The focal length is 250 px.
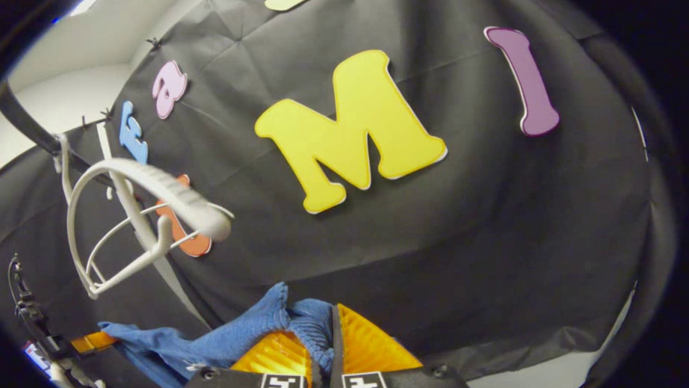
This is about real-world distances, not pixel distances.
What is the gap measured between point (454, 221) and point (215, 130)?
65.8 cm

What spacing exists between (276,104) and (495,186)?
51.7 cm

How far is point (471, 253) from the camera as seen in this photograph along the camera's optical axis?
0.484 meters

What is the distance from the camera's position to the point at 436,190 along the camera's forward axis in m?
0.459

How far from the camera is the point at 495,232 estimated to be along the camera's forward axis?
457 mm

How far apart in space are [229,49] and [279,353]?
0.765 m

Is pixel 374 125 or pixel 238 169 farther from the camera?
pixel 238 169

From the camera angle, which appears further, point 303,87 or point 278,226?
point 278,226

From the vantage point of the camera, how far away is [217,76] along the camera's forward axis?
538mm

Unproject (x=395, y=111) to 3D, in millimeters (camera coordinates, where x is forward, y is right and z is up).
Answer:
(434, 102, 184)

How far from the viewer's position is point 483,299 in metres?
0.518

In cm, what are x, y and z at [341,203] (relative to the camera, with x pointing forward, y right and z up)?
(52.5, -0.7, -2.4)

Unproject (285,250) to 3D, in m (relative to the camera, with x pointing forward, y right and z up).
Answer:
(0.591, -0.152, -0.165)

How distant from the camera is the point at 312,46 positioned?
45.2 centimetres

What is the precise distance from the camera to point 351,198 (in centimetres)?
51.5

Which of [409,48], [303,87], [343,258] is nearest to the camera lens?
[409,48]

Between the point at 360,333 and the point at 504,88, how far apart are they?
51.7 cm

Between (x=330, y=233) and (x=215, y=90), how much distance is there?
0.554 m

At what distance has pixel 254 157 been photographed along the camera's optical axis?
55.8 centimetres

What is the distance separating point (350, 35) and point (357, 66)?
10.4 centimetres

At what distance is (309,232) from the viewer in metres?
0.563

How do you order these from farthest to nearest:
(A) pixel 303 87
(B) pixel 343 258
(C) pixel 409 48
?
(B) pixel 343 258 → (A) pixel 303 87 → (C) pixel 409 48

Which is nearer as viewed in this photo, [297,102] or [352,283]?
[297,102]
